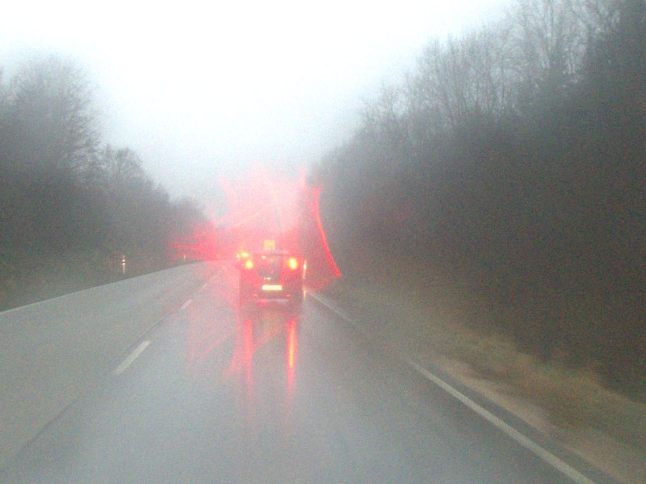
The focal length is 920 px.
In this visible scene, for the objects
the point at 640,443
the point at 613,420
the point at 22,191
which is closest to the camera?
the point at 640,443

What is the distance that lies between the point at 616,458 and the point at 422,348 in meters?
7.39

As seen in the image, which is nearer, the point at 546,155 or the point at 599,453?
the point at 599,453

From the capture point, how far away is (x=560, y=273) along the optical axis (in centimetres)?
2229

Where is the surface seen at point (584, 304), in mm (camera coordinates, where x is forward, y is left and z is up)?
(18297, -5102, -1176)

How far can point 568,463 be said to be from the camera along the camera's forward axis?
6822 mm

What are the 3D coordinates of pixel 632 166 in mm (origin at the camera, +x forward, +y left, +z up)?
(18425, -6057, 1411)

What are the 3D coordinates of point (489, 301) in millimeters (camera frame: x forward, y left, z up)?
(27003, -4822, -1665)

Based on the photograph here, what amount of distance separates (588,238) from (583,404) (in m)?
10.7

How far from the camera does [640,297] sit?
53.4 ft

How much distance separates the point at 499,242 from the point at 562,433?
21661mm

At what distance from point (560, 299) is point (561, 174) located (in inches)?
115

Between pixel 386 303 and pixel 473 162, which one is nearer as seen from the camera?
pixel 386 303

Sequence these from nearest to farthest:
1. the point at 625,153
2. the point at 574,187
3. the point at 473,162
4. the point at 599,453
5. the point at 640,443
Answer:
the point at 599,453
the point at 640,443
the point at 625,153
the point at 574,187
the point at 473,162

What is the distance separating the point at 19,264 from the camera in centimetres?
3620

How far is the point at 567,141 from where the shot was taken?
76.0 ft

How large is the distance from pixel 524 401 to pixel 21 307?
15.5 metres

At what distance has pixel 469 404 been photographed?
31.6ft

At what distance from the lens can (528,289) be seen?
22763mm

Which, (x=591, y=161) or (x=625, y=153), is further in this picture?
(x=591, y=161)

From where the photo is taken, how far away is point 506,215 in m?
27.5

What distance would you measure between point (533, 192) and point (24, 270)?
788 inches

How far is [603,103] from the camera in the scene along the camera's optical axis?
18.7 m
